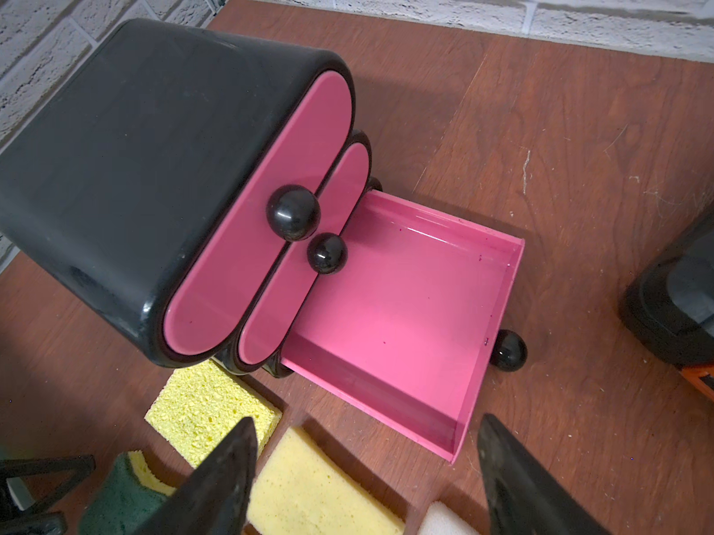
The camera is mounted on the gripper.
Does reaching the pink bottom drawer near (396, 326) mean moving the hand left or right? Right.
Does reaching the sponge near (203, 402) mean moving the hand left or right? Left.
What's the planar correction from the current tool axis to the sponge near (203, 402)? Left 6.3 in; down 6.0 in.
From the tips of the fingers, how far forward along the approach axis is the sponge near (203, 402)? 5.5 in.
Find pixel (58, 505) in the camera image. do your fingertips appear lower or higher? Higher.
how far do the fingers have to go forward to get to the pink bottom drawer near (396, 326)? 6.6 in.
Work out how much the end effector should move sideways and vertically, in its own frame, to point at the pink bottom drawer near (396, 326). Right 1.0 in; down 3.5 in.
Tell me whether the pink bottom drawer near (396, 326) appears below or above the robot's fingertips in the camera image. Above.
